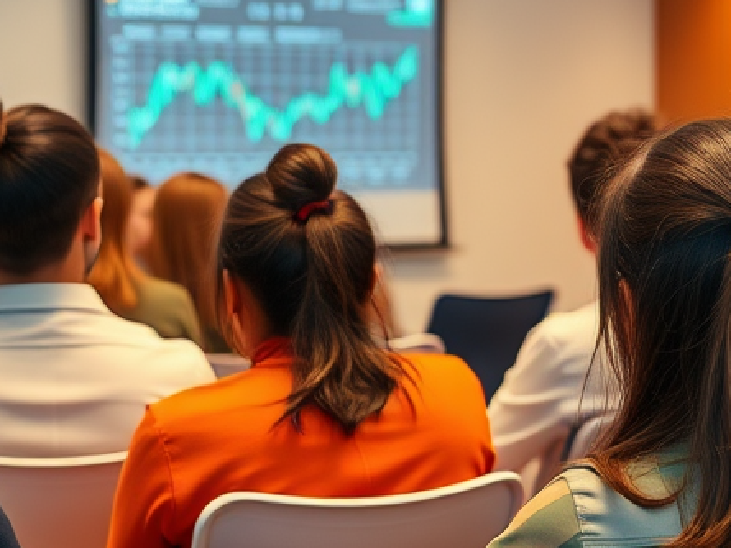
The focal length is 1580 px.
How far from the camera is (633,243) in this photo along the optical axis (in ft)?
4.83

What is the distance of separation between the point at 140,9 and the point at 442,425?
5698 mm

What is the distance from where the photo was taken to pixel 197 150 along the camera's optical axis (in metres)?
7.83

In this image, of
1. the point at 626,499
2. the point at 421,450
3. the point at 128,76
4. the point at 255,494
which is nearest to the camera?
the point at 626,499

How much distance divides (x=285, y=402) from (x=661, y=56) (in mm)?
7181

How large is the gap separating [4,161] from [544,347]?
1.18m

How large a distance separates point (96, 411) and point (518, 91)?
20.4ft

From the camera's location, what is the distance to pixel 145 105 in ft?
25.3

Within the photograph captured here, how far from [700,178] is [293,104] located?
6.66 metres

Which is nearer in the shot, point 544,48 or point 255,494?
point 255,494

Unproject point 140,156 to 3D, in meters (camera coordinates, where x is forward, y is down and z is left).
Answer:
(7.72, -0.57, 1.08)

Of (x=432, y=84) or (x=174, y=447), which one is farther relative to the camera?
(x=432, y=84)

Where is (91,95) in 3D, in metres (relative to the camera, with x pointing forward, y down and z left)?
(7.62, -0.85, 1.30)

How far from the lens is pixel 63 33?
766 cm

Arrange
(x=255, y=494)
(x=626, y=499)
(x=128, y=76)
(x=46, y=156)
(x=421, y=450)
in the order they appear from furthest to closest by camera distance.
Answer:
(x=128, y=76) → (x=46, y=156) → (x=421, y=450) → (x=255, y=494) → (x=626, y=499)

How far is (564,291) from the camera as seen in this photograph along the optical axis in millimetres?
8969

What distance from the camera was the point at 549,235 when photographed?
29.0 feet

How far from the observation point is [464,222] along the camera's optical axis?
858cm

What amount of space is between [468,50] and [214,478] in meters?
6.59

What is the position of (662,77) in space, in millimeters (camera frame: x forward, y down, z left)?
(8985, -1128, -1707)

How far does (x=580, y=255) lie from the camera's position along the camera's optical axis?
8986mm

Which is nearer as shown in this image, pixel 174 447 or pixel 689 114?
pixel 174 447

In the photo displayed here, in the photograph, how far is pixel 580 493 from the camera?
1.36 meters
